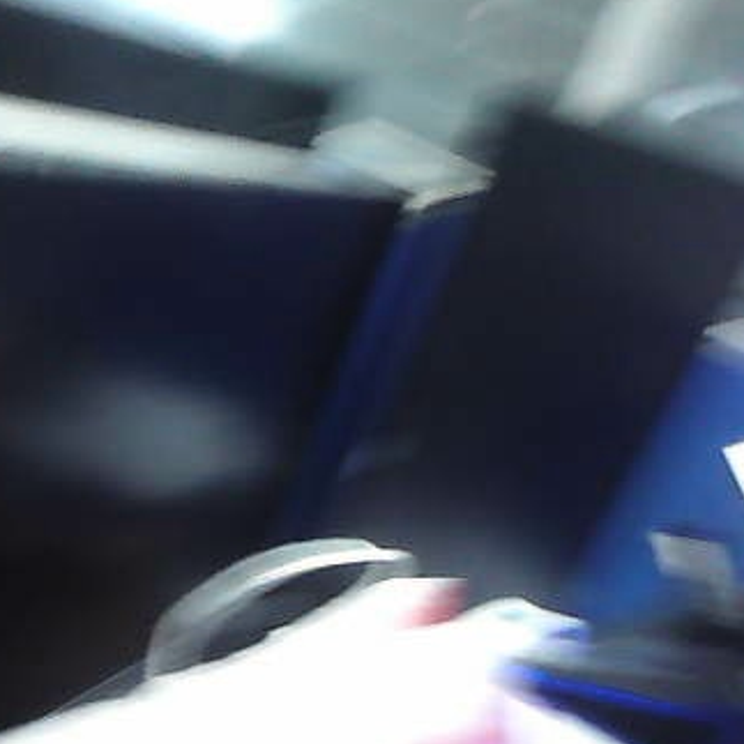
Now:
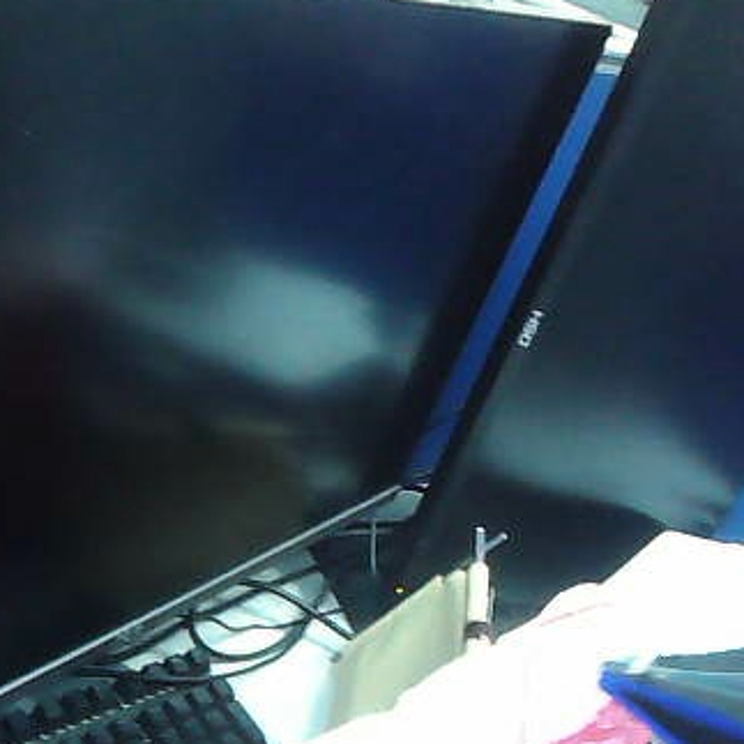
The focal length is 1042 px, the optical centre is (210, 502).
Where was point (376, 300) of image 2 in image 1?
[236, 416]
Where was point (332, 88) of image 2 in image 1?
[182, 239]
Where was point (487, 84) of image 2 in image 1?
[321, 230]
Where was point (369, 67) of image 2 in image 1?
[215, 221]
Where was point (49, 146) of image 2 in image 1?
out of view
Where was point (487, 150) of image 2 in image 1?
[324, 286]
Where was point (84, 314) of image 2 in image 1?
out of view
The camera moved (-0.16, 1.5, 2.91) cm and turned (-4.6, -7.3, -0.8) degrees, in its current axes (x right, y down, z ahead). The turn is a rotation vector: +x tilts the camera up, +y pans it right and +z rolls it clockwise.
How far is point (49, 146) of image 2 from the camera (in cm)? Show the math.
In image 1: out of view, so can't triangulate
Depth by eye ≈ 35.7 cm
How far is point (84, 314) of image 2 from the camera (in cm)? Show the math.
In image 1: out of view, so can't triangulate
Depth by eye ≈ 41.9 cm
